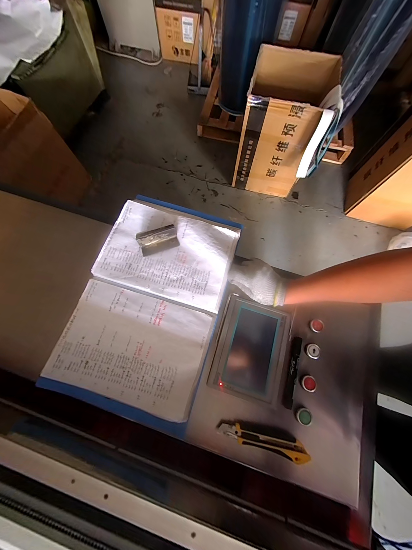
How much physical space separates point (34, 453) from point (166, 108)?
82.64 inches

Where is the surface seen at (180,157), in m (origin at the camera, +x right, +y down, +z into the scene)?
(-0.194, -0.890, 1.426)

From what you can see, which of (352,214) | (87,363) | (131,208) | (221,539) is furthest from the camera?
(352,214)

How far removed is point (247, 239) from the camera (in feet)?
4.062

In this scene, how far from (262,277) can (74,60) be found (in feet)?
6.216

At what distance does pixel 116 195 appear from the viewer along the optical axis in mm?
1251

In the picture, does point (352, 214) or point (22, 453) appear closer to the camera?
point (22, 453)

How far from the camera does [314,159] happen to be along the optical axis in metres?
1.107

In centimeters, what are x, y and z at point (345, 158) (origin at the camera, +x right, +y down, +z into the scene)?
(105.0, -87.8, 141.7)

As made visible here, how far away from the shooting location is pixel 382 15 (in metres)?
0.871

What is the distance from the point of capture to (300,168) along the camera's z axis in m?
1.067

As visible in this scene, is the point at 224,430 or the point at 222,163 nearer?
the point at 224,430

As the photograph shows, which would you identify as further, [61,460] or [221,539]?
[61,460]

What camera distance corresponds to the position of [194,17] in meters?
1.398

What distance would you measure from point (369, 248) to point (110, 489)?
161.6 cm

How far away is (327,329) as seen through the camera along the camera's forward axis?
47.1cm

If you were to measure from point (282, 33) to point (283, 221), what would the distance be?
1495mm

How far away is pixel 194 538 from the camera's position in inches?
9.09

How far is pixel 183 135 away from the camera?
1.463m

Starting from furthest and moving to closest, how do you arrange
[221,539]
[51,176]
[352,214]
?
[352,214]
[51,176]
[221,539]

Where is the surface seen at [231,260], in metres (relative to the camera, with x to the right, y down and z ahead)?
(0.058, -0.033, 0.429)

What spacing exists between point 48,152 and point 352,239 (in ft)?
6.406

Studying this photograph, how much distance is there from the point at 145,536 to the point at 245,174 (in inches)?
56.99
